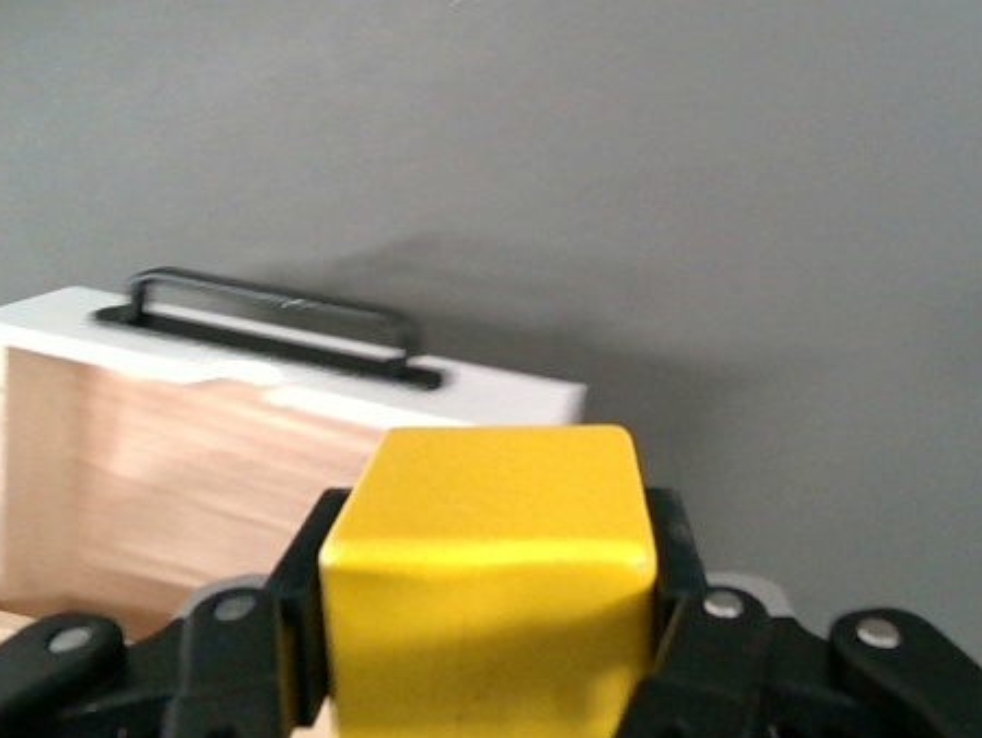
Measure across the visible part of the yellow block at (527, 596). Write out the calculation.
Real size ~ 4.8 cm
Opposite edges: (324, 596), (651, 596)
Size in the image = 651 - 324 = 327 px
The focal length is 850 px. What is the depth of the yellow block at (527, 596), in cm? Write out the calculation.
Distance from the camera = focal length * real size / size in the image = 850 * 4.8 / 327 = 12.5 cm
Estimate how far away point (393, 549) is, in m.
0.122
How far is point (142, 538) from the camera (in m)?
0.538
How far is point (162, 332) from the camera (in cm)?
46.3
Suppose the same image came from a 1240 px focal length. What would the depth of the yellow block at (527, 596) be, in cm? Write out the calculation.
Distance from the camera = focal length * real size / size in the image = 1240 * 4.8 / 327 = 18.2 cm
